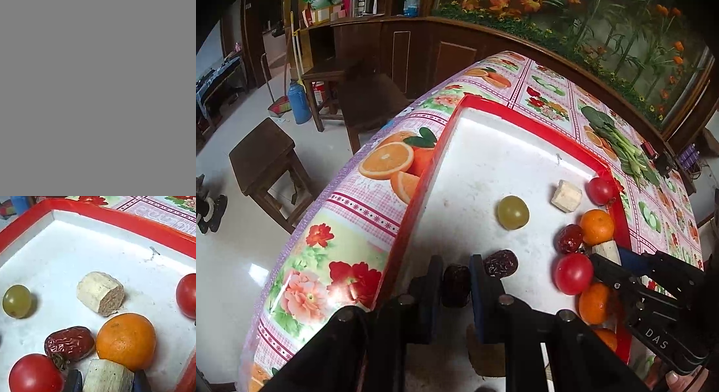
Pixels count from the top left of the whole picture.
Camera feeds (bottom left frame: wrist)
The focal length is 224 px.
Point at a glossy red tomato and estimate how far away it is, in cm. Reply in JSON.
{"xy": [35, 379], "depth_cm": 11.3}
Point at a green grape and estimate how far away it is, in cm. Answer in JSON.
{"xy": [16, 301], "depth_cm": 15.5}
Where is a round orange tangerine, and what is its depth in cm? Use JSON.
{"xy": [126, 340], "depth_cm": 11.6}
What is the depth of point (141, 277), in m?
0.177
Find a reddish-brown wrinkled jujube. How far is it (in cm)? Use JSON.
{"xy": [69, 344], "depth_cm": 13.2}
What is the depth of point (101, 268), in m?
0.186
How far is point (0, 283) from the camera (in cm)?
19.3
